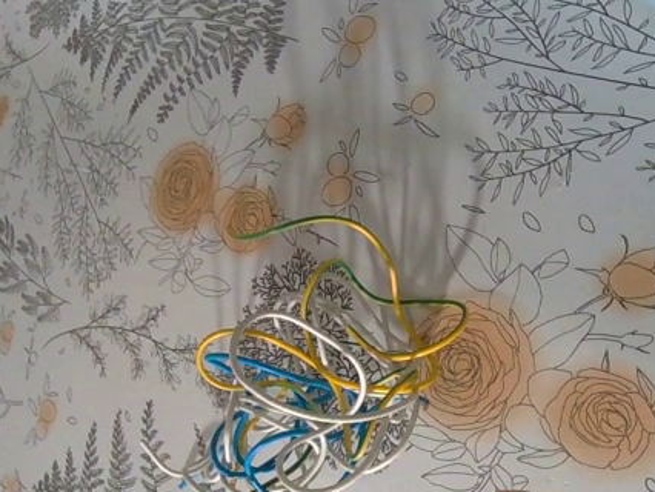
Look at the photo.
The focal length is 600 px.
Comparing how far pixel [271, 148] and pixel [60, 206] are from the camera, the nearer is pixel [271, 148].
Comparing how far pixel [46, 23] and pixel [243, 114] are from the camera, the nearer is pixel [243, 114].
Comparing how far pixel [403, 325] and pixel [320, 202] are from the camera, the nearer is pixel [403, 325].
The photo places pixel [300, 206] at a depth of 226 mm.
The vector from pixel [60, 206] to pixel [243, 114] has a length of 123 mm.
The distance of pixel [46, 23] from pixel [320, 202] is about 232 mm.
